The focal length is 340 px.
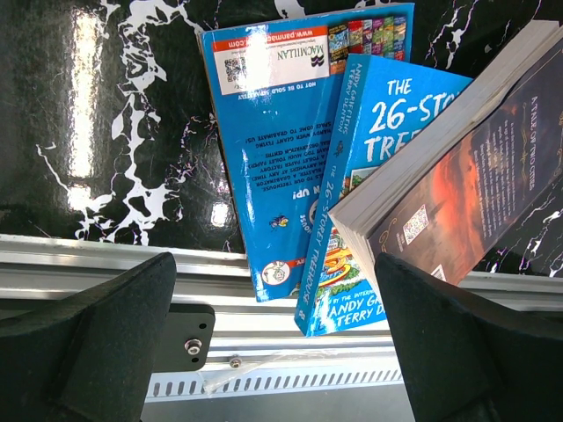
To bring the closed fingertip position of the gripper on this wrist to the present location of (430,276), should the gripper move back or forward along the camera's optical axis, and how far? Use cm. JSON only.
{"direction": "back", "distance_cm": 3.6}

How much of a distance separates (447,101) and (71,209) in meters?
0.257

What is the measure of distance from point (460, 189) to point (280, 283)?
0.148m

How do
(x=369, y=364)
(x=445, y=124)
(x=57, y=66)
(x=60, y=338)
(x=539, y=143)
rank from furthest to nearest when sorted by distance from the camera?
(x=369, y=364), (x=539, y=143), (x=445, y=124), (x=57, y=66), (x=60, y=338)

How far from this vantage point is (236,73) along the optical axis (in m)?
0.194

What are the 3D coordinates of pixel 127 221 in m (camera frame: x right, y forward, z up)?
(-0.109, 0.239, -0.005)

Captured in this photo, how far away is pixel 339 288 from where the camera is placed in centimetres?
25.0

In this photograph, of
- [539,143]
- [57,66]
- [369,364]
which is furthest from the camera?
[369,364]

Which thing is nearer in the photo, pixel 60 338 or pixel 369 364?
pixel 60 338

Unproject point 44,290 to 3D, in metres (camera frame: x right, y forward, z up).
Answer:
(-0.170, 0.242, -0.055)

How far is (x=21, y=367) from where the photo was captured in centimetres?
6.0

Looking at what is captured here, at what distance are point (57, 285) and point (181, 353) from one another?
0.118 meters

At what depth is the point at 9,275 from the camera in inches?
9.42

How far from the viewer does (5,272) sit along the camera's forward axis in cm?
23.7

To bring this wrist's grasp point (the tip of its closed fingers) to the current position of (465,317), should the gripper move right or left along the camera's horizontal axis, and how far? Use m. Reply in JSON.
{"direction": "right", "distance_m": 0.045}

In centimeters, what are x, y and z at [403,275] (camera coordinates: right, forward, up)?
(4.2, 11.9, -2.1)

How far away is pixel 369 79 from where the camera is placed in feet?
0.616

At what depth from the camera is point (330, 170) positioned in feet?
0.719

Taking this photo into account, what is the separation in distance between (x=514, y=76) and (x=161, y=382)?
1.213ft

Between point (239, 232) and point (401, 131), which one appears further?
point (239, 232)

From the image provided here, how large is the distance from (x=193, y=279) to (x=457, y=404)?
0.752 ft

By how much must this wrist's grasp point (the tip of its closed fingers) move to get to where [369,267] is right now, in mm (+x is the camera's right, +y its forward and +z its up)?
(58, 72, -15)

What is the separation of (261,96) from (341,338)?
0.262 m

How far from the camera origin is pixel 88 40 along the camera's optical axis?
0.610 ft

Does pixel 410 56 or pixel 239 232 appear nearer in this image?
pixel 410 56

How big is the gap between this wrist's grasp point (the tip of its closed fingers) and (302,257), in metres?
0.120

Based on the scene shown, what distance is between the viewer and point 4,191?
0.684 feet
